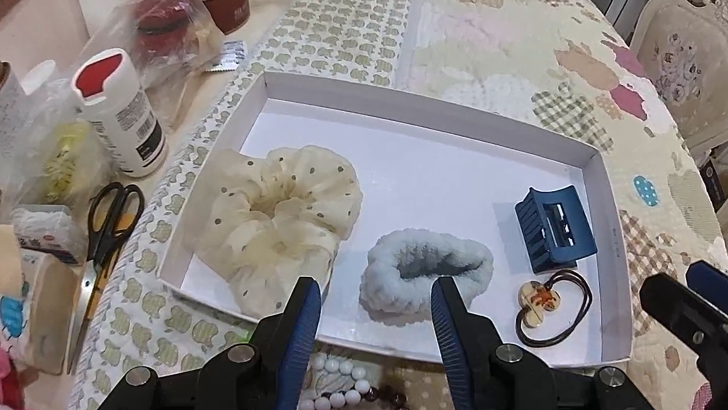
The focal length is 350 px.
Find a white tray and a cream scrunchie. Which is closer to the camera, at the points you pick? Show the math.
White tray: pixel (442, 166), depth ≈ 30.0 cm
Cream scrunchie: pixel (283, 211), depth ≈ 23.1 cm
Comparison: 23.1 < 30.0
Answer: cream scrunchie
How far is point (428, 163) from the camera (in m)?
0.300
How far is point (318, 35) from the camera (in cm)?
39.7
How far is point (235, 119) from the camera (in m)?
0.272
